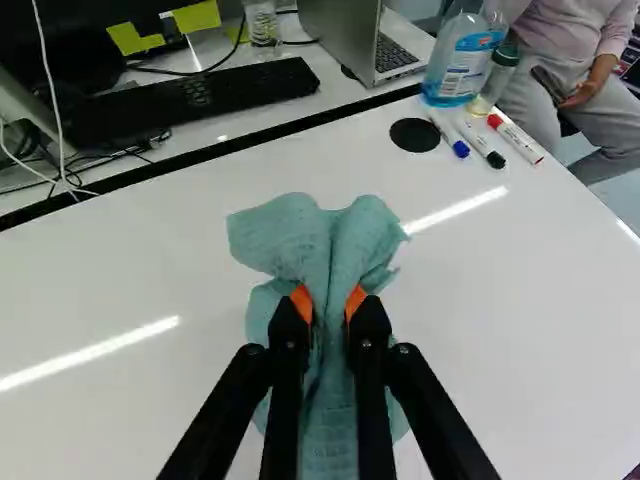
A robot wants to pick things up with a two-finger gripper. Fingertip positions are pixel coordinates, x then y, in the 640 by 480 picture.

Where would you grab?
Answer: [[499, 140], [526, 131]]

